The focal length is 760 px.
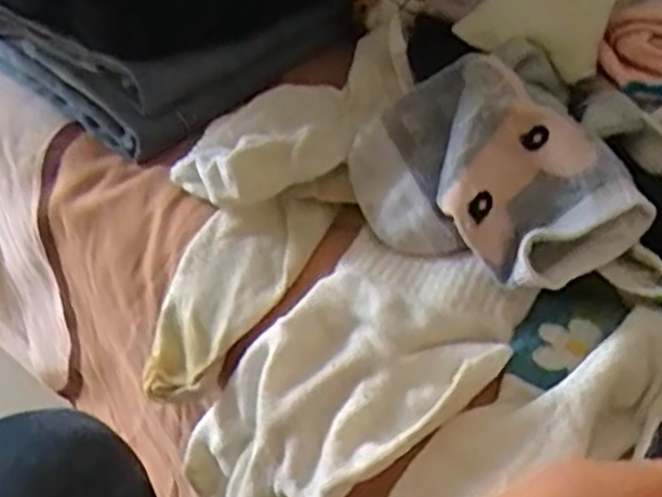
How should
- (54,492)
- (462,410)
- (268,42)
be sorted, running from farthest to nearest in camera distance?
(268,42) → (54,492) → (462,410)

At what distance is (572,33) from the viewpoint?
0.336 m

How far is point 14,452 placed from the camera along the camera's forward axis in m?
0.347

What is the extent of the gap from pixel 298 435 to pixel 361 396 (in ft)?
0.108

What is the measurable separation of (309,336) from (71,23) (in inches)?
9.21

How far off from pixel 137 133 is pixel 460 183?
190 millimetres

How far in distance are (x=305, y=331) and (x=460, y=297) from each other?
0.221 feet

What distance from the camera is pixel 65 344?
559mm

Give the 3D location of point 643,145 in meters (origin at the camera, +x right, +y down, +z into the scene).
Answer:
(0.132, -0.044, 0.326)

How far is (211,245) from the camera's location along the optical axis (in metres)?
0.369

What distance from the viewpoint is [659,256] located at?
0.295 meters

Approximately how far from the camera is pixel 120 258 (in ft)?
1.332

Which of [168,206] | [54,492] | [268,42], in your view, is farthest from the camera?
[268,42]

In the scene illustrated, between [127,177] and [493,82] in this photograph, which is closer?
[493,82]

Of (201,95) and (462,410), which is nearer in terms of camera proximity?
(462,410)

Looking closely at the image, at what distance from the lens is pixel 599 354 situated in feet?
0.969

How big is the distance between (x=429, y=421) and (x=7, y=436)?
0.204m

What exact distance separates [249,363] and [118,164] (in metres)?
0.152

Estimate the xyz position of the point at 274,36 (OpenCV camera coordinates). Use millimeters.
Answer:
(-34, -126, 455)

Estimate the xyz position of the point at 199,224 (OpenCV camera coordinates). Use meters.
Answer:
(-0.066, -0.012, 0.385)

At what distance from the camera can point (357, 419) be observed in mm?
312

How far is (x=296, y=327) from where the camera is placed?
0.329m
